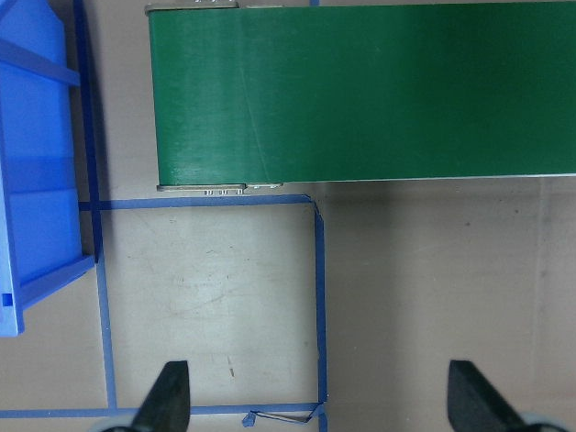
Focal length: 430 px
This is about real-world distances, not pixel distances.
What's the length of the vector from the spot at pixel x=447, y=106 to the spot at pixel x=57, y=27? 37.9 cm
What's the range from the camera to the spot at pixel x=447, y=106? 37.8 cm
Is the spot at pixel x=270, y=127 more remote from the camera than the spot at pixel x=127, y=104? no
distance the spot at pixel x=270, y=127 and the spot at pixel x=117, y=414 37.3 cm
Depth ordering question: the spot at pixel x=57, y=27 in front of the spot at pixel x=117, y=414 relative to the camera? yes
Say which is more distant from the camera: the spot at pixel x=209, y=146 or the spot at pixel x=466, y=269. the spot at pixel x=466, y=269
Based on this photo, what's the distance between the spot at pixel x=127, y=104 and the spot at pixel x=466, y=269? 40.3 cm
